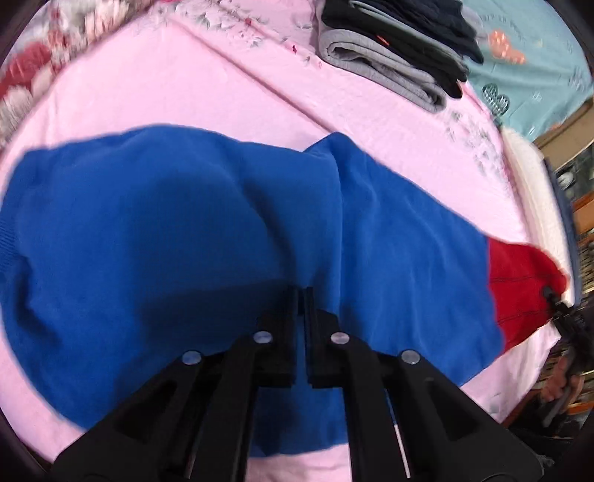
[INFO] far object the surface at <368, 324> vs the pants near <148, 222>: surface at <368, 324>
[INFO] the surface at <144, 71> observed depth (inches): 5.8
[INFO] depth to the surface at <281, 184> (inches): 4.9
